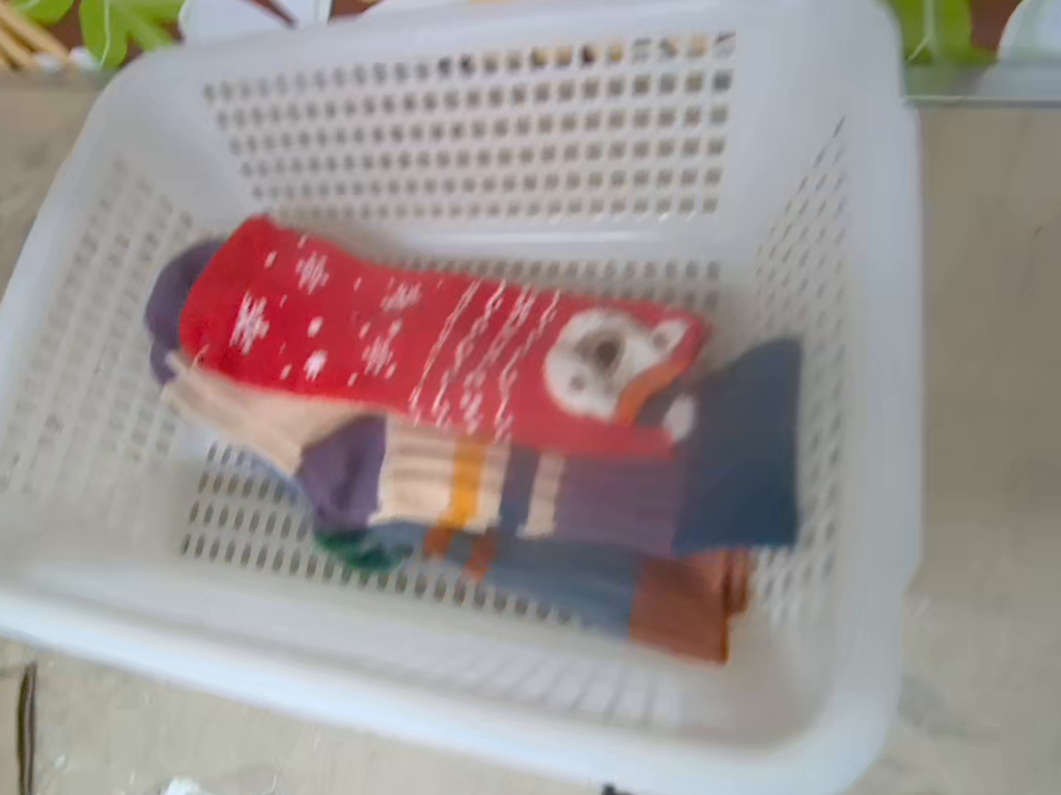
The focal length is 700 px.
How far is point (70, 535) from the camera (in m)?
0.327
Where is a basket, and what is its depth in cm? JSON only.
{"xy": [661, 143], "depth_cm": 31.6}
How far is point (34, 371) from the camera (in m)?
0.316
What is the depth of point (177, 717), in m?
0.343
